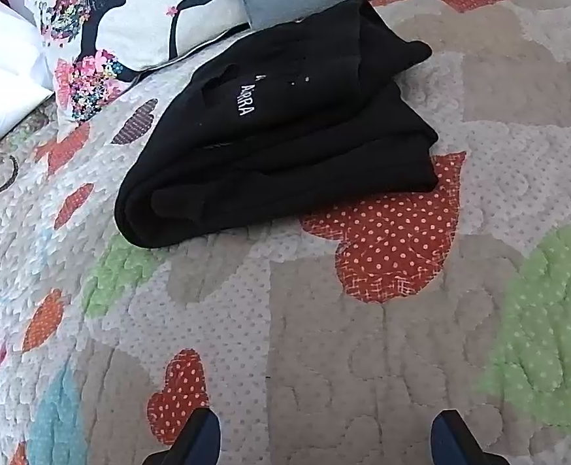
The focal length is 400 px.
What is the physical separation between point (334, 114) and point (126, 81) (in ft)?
1.472

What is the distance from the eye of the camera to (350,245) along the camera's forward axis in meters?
0.184

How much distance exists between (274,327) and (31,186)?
53.4cm

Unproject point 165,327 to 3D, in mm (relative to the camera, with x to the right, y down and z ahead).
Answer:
(-66, 49, 208)

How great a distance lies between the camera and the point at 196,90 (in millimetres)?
254

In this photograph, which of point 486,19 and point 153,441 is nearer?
point 153,441

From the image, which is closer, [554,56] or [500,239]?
[500,239]

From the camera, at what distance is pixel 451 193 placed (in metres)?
0.183

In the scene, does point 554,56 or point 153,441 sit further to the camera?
point 554,56

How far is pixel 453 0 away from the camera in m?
0.336

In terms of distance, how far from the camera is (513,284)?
14.0cm

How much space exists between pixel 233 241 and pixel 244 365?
77mm

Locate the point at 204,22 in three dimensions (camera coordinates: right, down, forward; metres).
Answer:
(-0.110, -0.282, 0.477)

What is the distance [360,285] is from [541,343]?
0.260 feet

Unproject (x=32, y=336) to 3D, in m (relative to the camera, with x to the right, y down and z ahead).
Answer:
(-0.212, 0.074, 0.279)

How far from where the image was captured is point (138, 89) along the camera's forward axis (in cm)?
53.3

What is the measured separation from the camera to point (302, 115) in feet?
0.664

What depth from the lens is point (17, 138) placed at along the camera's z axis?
2.213ft

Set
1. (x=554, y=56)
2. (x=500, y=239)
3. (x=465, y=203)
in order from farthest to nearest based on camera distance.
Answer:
(x=554, y=56)
(x=465, y=203)
(x=500, y=239)

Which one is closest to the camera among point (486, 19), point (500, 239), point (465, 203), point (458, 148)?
point (500, 239)

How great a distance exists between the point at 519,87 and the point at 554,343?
0.179m

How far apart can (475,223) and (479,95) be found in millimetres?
110

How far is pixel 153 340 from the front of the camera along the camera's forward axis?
0.206 metres
